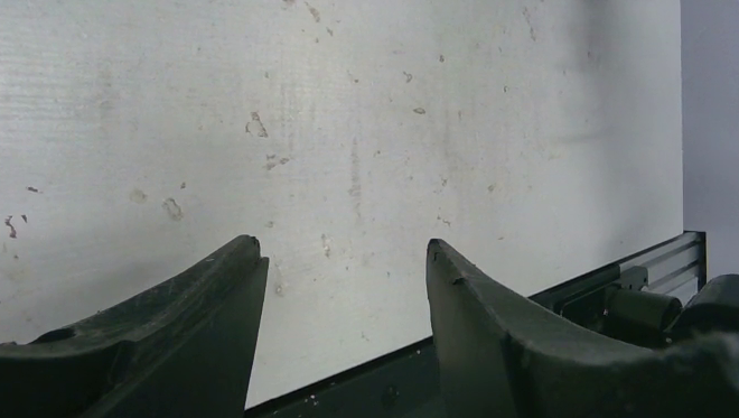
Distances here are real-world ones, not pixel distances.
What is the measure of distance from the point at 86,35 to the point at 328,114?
0.415 ft

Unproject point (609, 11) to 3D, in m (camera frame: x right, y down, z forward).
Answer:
(0.250, -0.205, 0.500)

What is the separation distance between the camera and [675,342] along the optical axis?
43.1 centimetres

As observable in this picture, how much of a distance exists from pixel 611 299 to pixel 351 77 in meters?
0.368

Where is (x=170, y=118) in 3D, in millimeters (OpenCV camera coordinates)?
(-92, -42, 221)

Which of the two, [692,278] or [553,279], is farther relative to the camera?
[692,278]

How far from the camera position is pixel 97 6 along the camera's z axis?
0.199 metres

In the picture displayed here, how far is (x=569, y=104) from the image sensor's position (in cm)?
45.3

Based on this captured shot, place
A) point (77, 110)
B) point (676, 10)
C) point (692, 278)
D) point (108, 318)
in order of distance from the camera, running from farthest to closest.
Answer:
point (692, 278), point (676, 10), point (77, 110), point (108, 318)

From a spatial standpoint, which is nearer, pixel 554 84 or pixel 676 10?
pixel 554 84

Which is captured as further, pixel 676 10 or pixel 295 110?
pixel 676 10

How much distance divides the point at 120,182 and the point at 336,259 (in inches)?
4.95

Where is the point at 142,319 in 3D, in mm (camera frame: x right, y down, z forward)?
(-39, 19, 83)

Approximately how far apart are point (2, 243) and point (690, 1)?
2.646 feet

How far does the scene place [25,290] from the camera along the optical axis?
0.188 meters

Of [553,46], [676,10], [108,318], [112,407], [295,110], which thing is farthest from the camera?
[676,10]

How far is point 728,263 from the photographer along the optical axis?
2.245ft

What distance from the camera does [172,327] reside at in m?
0.081

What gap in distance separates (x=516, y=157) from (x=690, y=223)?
46.3cm

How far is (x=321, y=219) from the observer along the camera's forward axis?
27.9 cm

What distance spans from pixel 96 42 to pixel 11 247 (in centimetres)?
9.0

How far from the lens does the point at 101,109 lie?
0.663 ft

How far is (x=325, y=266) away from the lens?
282mm
